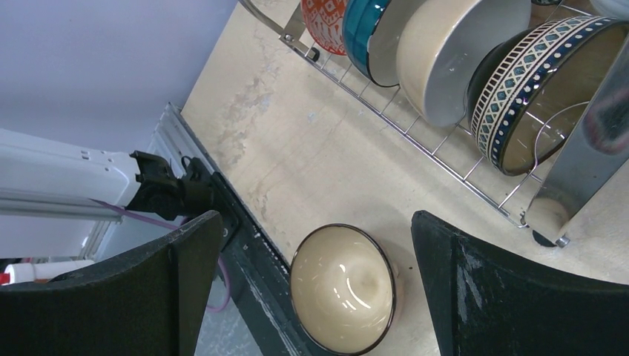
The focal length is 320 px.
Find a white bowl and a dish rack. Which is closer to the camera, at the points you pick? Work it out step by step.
White bowl: at (343, 292), depth ≈ 39.3 cm
Dish rack: at (507, 192), depth ≈ 30.6 cm
Comparison: 30.6 < 39.3
Closer to the camera: dish rack
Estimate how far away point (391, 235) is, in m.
0.37
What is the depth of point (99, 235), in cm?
85.1
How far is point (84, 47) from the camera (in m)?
0.58
